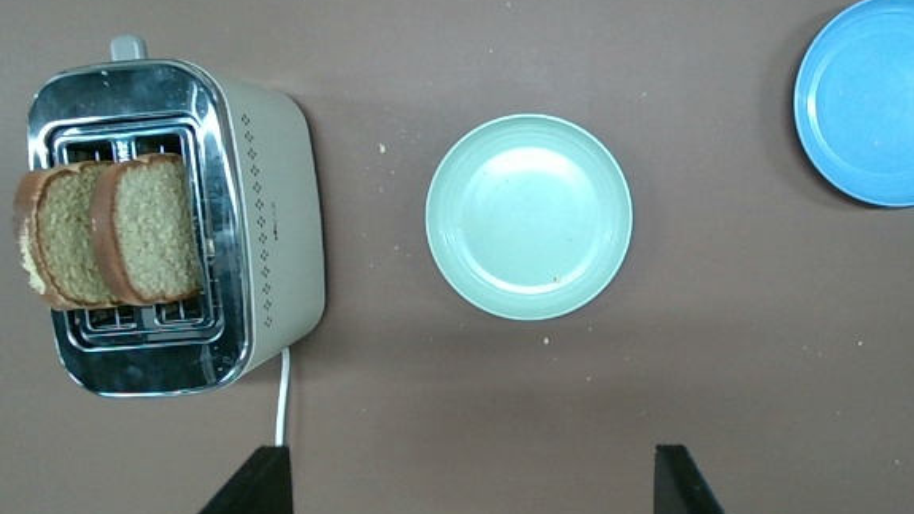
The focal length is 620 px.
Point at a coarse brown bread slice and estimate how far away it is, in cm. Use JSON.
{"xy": [51, 198], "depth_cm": 41.3}
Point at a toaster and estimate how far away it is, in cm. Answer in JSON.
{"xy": [242, 139], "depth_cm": 46.3}
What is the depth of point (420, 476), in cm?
64.0
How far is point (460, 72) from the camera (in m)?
0.606
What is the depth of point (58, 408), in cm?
65.2
